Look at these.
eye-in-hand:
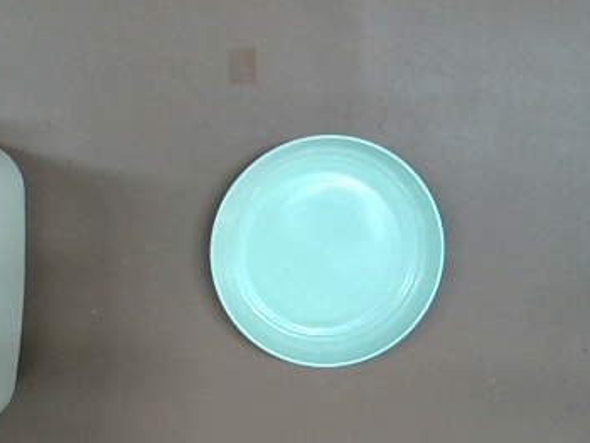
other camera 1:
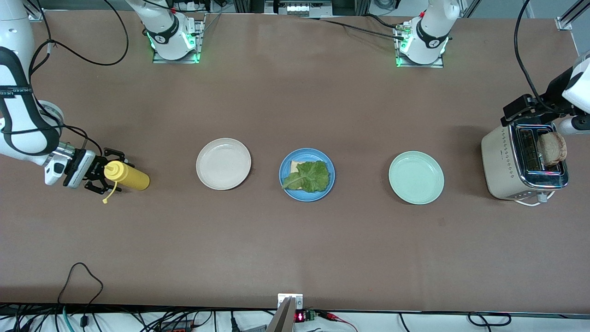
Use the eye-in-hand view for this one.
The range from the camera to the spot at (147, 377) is 576 millimeters.
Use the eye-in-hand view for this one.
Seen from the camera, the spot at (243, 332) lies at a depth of 560 millimeters.
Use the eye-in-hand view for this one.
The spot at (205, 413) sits 585 millimeters from the camera.
